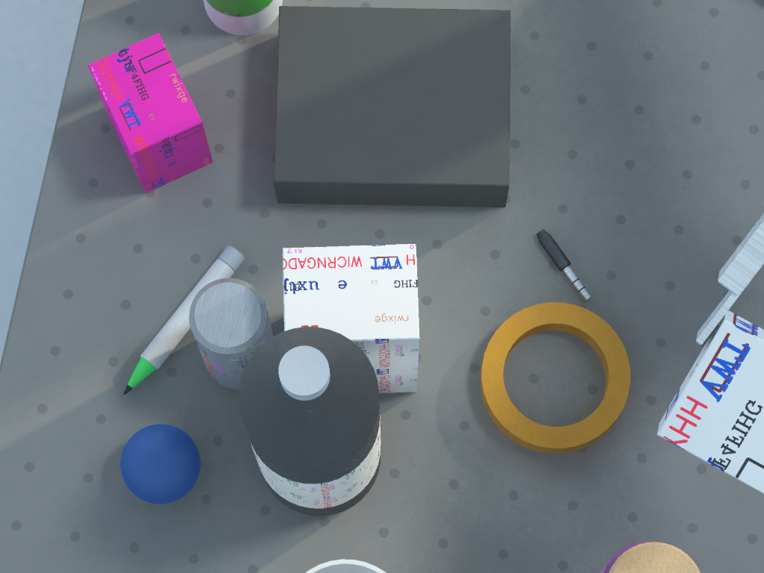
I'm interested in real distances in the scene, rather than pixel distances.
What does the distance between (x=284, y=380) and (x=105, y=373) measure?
0.350 metres

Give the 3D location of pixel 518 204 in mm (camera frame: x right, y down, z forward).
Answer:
(102, -61, 1673)

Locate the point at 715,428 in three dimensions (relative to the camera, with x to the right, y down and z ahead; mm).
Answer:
(193, 82, 1302)

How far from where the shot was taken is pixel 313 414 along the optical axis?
4.450 ft

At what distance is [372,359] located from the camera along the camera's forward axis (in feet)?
4.989

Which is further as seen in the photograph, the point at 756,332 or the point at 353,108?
the point at 353,108

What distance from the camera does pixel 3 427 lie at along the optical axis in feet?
5.366

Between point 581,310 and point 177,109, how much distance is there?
1.065ft

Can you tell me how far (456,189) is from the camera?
162.7cm

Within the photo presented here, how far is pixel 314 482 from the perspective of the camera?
1.462m

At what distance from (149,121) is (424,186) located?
0.203m

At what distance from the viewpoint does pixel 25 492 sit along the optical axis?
162.5 cm

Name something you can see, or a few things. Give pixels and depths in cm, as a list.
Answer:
- ball (160,464): 157.2 cm
- bottle (312,419): 136.0 cm

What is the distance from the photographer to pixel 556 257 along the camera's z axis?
1654mm

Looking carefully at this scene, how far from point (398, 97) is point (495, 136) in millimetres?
76

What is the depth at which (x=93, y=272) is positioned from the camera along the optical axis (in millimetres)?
1663

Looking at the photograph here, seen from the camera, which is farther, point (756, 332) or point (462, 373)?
point (462, 373)
